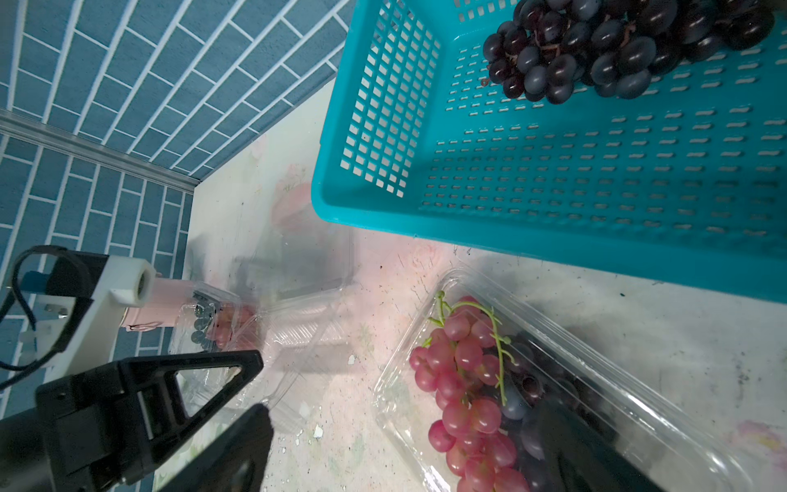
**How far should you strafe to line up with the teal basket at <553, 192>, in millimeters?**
130 to the right

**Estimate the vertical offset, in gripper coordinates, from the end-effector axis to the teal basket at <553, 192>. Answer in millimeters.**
28 up

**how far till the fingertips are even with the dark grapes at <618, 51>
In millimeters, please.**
163

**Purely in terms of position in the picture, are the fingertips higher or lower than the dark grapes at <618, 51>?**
lower

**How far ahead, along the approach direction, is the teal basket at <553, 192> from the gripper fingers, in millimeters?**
164

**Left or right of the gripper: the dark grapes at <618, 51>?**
right

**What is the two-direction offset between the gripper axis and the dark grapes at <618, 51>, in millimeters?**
149 to the right / 118 up

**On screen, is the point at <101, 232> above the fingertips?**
yes

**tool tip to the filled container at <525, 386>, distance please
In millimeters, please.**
107

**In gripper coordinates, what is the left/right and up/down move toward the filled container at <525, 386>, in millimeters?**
77 to the right / 53 down

